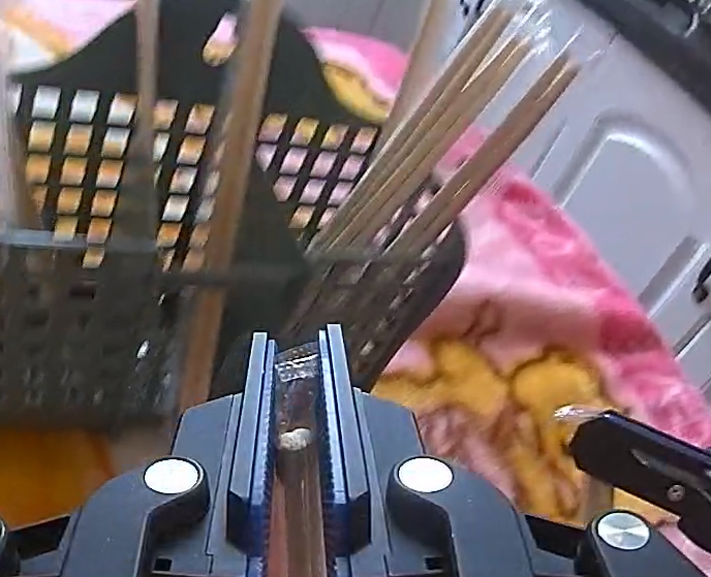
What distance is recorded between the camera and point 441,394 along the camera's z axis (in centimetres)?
34.0

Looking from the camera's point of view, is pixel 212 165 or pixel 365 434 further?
pixel 212 165

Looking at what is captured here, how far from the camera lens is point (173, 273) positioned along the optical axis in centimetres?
18.8

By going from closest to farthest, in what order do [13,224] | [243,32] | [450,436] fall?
[13,224]
[243,32]
[450,436]

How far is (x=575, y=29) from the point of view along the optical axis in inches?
34.68

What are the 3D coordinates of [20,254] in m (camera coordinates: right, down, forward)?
(-0.093, -0.008, 0.161)

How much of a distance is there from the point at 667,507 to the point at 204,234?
18.2 cm

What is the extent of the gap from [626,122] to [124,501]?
0.84m

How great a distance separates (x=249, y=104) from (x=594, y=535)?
0.599 feet

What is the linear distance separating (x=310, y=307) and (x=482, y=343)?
7.27 inches

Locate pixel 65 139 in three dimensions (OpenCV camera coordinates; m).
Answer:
(-0.107, -0.053, 0.213)

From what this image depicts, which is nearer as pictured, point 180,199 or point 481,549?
point 481,549

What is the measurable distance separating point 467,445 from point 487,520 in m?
0.25

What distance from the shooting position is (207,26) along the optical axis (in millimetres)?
205

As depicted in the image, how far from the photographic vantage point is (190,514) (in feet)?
0.26

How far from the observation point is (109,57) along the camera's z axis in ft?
0.65

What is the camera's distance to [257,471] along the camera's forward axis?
87 millimetres

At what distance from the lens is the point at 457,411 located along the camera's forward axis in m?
0.34

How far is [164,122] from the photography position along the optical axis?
22.7 centimetres

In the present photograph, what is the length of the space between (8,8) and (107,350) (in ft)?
1.36

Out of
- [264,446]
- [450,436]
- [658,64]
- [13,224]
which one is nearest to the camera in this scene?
[264,446]

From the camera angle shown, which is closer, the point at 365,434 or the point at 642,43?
the point at 365,434

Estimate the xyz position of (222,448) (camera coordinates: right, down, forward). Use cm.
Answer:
(-1.9, 2.4, 9.1)
